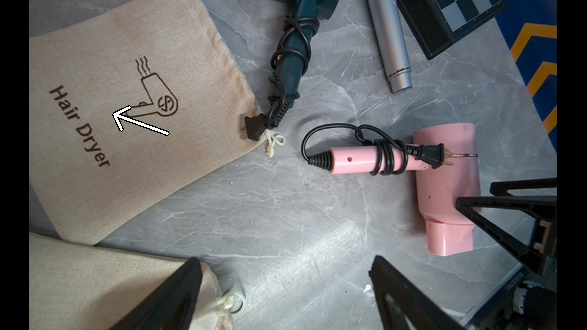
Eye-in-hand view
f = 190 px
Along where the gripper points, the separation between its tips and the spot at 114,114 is 5.7 in.
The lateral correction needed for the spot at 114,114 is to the left.
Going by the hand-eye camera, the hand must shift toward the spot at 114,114 up.
